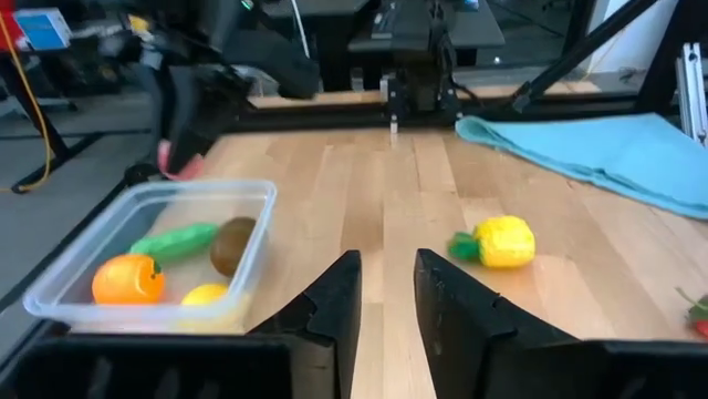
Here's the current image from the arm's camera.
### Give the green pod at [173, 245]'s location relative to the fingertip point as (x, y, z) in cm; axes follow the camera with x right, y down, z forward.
(-20.0, 2.5, 25.8)

